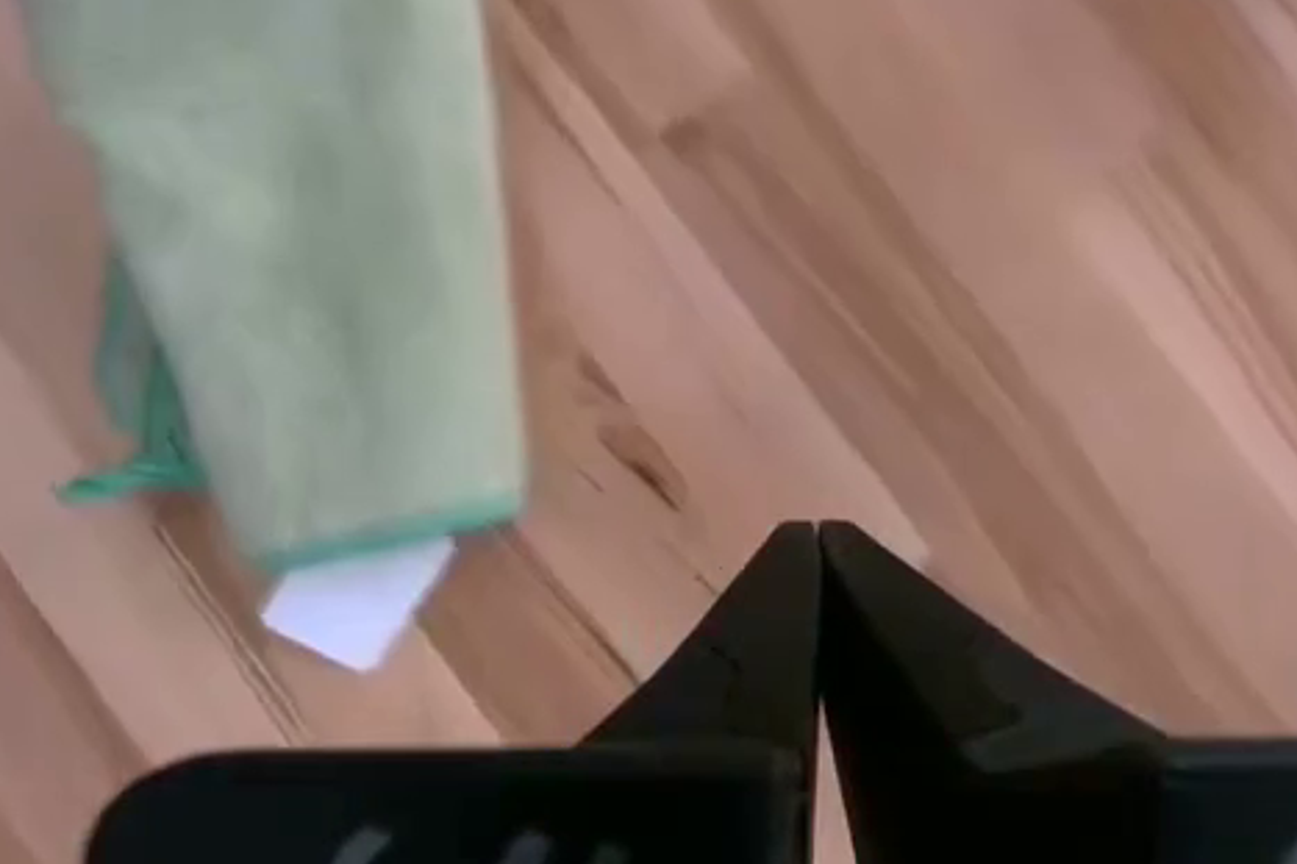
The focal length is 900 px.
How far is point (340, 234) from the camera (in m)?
0.260
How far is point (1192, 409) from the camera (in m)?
0.257
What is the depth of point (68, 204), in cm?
26.2
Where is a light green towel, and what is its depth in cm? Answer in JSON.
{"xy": [256, 29], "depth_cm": 26.1}
